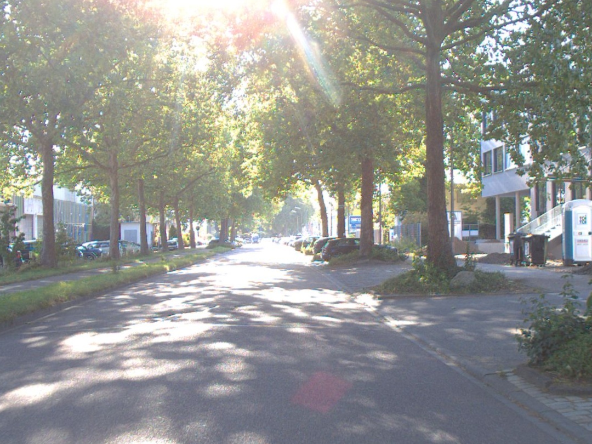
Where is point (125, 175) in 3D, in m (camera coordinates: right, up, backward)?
(-12.75, 3.33, -66.15)

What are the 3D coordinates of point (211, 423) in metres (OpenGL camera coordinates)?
(-0.71, -1.59, -7.32)

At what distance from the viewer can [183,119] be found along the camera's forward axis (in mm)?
50544

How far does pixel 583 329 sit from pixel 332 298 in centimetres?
1435

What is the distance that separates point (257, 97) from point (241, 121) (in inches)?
68.0

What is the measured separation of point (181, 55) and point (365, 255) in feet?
46.8

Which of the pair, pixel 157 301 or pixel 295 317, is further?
pixel 157 301

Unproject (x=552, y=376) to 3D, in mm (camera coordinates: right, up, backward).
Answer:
(2624, -1507, -9020)

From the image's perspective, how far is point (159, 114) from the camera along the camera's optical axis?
42049 millimetres

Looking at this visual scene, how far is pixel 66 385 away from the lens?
30.7 ft

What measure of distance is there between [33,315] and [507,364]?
38.4 ft

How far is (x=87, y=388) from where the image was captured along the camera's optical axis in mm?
9153

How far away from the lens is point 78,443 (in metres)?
6.51

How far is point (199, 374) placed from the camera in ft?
32.8

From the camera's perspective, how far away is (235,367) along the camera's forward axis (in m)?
10.5

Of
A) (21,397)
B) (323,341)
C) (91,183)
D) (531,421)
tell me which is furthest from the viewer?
(91,183)

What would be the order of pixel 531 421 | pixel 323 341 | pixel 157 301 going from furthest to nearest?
pixel 157 301, pixel 323 341, pixel 531 421

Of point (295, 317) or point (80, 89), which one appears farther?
point (80, 89)

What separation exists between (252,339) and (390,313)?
6.29m

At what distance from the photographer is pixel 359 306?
20.9m

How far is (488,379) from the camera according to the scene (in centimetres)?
999

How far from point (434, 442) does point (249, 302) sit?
50.6ft
